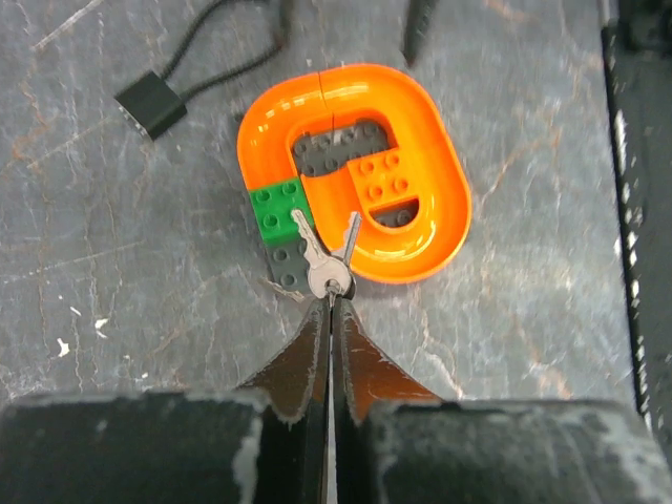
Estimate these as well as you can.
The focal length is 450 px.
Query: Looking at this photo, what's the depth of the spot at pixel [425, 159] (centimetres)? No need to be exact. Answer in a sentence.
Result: Looking through the camera, the spot at pixel [425, 159] is about 28 centimetres away.
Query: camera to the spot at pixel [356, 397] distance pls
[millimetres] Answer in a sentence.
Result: The range from the camera to the spot at pixel [356, 397] is 73 millimetres.
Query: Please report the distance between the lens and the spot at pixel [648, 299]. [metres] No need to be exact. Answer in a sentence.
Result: Along the camera's viewing axis, the spot at pixel [648, 299] is 0.29 metres out.
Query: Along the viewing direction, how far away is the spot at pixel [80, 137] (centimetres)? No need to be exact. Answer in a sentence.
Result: Relative to the camera, the spot at pixel [80, 137] sits at a depth of 30 centimetres.
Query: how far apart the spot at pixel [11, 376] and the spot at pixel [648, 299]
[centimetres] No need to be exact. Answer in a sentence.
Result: The distance from the spot at pixel [11, 376] to the spot at pixel [648, 299] is 40 centimetres.
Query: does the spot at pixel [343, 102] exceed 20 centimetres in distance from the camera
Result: Yep
